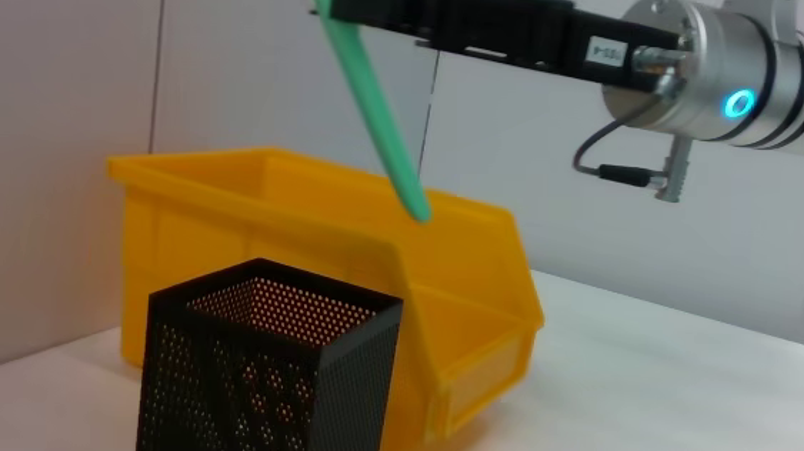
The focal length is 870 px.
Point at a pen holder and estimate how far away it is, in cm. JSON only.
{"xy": [267, 370], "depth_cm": 29.9}
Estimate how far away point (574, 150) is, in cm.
85.3
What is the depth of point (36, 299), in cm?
49.2
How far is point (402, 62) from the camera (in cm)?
81.6
